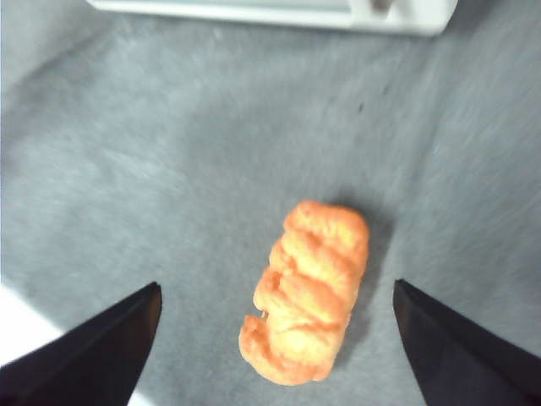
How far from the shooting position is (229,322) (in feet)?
0.889

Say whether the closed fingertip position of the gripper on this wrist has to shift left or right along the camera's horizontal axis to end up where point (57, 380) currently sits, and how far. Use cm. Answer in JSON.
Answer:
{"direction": "left", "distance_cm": 4.3}

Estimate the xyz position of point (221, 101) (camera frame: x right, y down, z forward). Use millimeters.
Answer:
(-50, -89, 337)

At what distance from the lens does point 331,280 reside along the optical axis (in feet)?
0.711

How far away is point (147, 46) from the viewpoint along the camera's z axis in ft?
1.307

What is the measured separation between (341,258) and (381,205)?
56mm

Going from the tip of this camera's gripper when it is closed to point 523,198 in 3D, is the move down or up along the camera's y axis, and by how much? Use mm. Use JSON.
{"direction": "up", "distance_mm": 32}

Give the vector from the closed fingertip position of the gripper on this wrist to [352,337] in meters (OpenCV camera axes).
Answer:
(0.045, 0.054, 0.114)

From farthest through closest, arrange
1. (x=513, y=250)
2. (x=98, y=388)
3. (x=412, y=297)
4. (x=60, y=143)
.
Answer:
(x=60, y=143) > (x=513, y=250) > (x=412, y=297) > (x=98, y=388)

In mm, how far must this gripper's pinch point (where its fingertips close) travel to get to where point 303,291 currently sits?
95

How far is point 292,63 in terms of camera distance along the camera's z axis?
0.319m

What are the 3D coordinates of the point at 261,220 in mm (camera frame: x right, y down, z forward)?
(-12, 14, 286)

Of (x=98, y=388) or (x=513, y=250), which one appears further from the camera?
(x=513, y=250)

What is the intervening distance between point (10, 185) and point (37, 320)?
0.541 feet

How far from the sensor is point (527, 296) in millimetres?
209

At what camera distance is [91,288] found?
329 millimetres

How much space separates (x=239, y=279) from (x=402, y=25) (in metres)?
0.207

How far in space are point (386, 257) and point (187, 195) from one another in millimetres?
169

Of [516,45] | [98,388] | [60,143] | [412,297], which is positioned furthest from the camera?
[60,143]

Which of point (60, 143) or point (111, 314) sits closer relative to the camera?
point (111, 314)

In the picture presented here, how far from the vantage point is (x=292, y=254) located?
0.229 meters

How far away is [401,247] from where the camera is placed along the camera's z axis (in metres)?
0.241

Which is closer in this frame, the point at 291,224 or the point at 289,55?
the point at 291,224

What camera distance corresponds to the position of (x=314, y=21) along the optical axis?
0.287 metres

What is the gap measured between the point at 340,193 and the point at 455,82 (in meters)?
0.108

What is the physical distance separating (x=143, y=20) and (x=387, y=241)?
1.155 ft

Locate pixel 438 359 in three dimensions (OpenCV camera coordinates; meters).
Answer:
(0.040, 0.039, 0.095)
